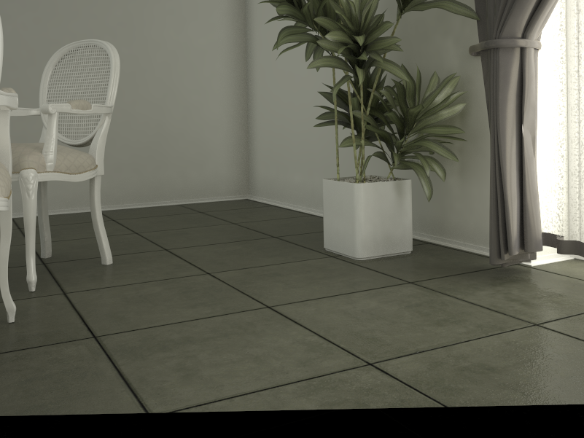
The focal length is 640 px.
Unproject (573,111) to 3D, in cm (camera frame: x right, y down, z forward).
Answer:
(110, -42, 246)

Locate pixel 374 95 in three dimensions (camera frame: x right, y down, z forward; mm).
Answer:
(410, -609, 3146)

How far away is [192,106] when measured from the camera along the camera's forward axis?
16.8 ft

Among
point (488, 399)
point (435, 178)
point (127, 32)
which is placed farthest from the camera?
point (127, 32)

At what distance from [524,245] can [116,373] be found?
159cm

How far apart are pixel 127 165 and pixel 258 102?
1142 mm

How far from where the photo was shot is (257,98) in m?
5.16

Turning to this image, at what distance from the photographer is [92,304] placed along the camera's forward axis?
2.37 m

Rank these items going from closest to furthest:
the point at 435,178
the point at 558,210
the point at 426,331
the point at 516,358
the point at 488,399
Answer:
1. the point at 488,399
2. the point at 516,358
3. the point at 426,331
4. the point at 558,210
5. the point at 435,178

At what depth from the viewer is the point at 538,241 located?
251 cm

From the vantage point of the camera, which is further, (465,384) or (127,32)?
(127,32)

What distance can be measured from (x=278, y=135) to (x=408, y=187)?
6.52ft

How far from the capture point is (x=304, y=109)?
4485 mm

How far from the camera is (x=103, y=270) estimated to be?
2914 mm

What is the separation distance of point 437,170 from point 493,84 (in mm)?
649

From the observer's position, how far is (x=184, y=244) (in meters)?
3.47

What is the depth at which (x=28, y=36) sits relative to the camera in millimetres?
4493

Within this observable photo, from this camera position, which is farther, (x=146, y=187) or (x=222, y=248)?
(x=146, y=187)

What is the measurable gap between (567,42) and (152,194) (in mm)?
3453

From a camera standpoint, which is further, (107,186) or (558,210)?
(107,186)

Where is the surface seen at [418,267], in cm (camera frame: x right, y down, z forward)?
(55, 21, 282)

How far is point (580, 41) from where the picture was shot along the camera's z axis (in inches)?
94.8

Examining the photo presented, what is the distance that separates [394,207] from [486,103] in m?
0.64
